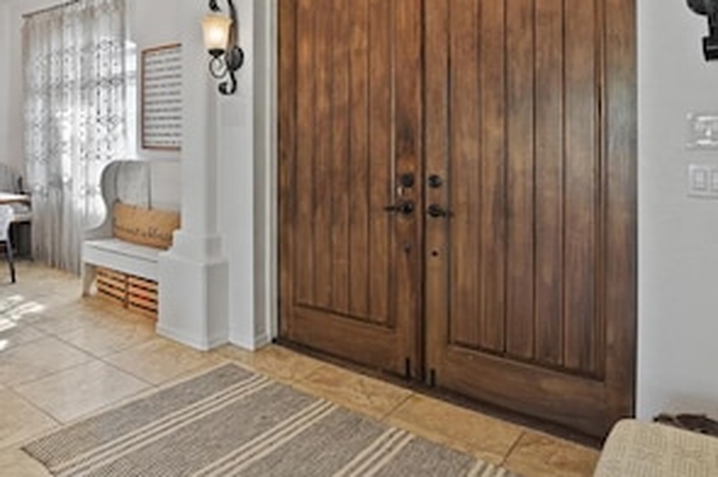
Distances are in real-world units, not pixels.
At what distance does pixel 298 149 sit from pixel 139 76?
2.17 metres

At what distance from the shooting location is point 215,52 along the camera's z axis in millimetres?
3117

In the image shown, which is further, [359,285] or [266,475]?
[359,285]

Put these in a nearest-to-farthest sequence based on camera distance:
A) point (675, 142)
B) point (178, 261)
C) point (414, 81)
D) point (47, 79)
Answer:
1. point (675, 142)
2. point (414, 81)
3. point (178, 261)
4. point (47, 79)

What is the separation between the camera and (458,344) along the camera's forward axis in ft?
9.71

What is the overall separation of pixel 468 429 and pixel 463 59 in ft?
5.37

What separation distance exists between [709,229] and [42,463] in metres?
2.59

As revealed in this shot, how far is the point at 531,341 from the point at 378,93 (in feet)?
4.40

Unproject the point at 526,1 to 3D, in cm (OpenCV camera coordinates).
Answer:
(70, -104, 248)

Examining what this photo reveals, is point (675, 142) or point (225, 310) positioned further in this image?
point (225, 310)

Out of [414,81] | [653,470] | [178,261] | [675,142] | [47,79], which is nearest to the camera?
[653,470]

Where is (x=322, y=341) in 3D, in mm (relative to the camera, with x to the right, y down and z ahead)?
(-258, 552, 3405)

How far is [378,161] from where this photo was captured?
3004 mm

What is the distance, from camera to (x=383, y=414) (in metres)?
2.84

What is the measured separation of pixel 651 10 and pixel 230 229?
93.9 inches

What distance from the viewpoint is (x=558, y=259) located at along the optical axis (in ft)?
8.68

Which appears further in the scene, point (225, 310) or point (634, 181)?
point (225, 310)

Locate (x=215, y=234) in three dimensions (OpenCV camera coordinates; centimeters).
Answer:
(-92, -4, 346)

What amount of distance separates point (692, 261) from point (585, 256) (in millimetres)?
378

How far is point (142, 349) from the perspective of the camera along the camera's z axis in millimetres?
3368

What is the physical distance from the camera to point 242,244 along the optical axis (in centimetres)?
342

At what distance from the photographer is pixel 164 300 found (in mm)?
3532

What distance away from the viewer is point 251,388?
297cm
